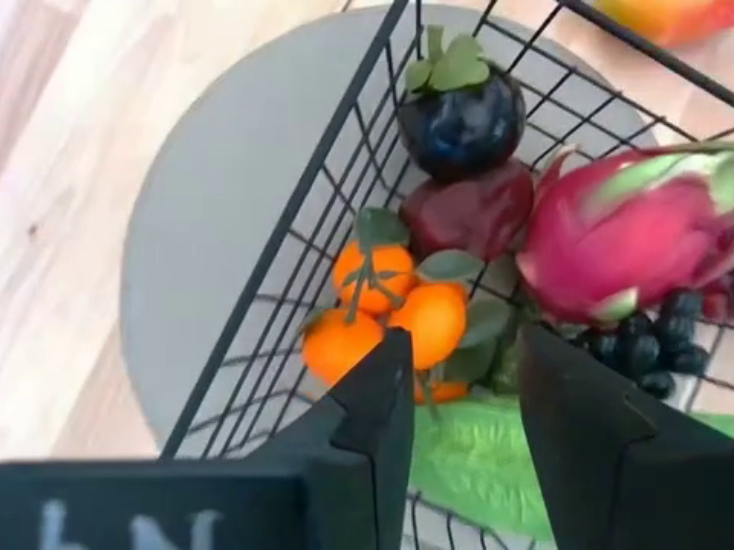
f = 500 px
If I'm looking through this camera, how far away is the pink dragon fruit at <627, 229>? around 22.1 cm
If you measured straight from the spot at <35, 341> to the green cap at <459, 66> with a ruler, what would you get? around 28.6 cm
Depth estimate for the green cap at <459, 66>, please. around 22.5 cm
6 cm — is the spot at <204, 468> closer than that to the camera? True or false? true
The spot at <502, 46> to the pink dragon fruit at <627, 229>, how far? around 17.2 cm
